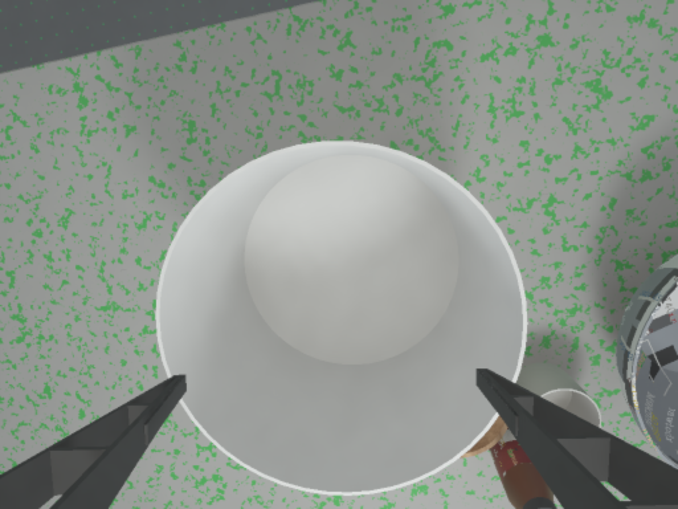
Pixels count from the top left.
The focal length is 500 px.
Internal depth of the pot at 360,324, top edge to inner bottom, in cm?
20

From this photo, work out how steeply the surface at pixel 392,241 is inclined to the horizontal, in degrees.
0

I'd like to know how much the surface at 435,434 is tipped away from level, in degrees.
88

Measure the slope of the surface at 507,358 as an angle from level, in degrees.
88

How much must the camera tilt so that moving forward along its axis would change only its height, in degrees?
12

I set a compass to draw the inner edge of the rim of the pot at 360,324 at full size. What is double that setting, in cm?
24

